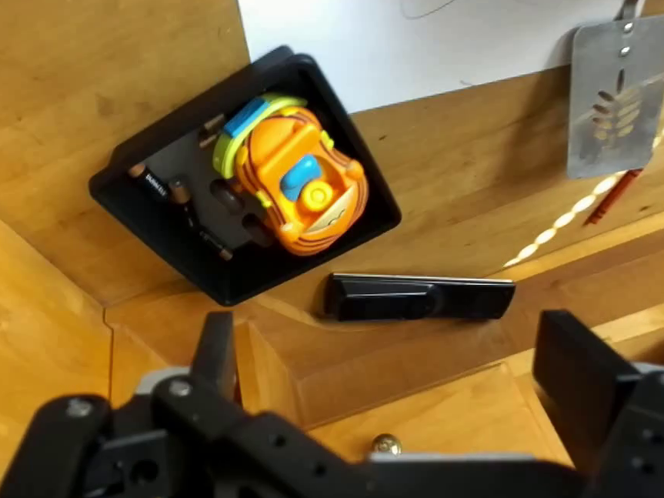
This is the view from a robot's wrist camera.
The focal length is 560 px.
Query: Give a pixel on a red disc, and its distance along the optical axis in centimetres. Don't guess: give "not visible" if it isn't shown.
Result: not visible
Query: Locate the black tray and estimate the distance from the camera (centimetres). Don't guess: give "not visible" if it isn't shown.
Result: (248,274), 48 cm
